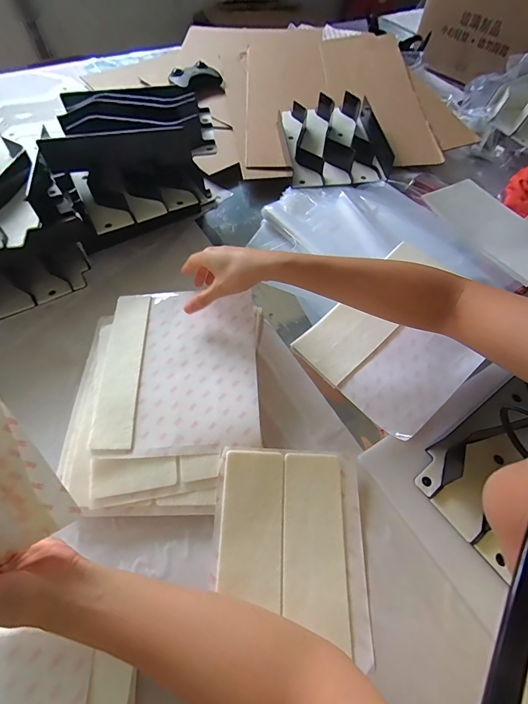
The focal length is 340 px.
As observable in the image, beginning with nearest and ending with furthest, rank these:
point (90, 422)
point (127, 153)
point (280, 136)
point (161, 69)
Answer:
1. point (90, 422)
2. point (127, 153)
3. point (280, 136)
4. point (161, 69)

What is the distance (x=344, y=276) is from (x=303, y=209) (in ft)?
0.934

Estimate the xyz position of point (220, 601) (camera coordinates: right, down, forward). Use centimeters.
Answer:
(-3.8, 22.0, 30.0)

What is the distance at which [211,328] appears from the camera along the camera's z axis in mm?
458

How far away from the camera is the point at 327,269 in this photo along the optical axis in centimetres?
38.6

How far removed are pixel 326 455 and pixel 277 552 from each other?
0.370ft

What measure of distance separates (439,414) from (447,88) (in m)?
1.041

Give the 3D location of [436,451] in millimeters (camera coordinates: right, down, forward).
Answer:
(205, 118, 406)

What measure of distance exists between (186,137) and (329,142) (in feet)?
0.918

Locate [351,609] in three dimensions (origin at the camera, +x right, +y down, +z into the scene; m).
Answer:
(0.084, 0.249, 0.331)

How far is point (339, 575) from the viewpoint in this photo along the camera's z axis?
344 millimetres

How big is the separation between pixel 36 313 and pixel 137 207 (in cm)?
22.9

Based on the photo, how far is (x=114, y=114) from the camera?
527 millimetres

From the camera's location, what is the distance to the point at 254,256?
40.1 cm

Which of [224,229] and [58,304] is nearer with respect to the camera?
[58,304]

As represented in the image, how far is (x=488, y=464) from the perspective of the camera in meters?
0.400

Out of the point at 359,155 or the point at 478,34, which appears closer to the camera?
the point at 359,155

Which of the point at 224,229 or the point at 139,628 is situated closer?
the point at 139,628

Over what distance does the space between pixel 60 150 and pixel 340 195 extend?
1.503 ft

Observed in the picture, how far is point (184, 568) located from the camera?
1.141 ft

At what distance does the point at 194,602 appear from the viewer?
0.971ft

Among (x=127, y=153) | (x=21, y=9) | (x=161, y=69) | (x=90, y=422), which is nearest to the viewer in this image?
(x=90, y=422)

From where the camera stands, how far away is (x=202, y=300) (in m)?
0.435
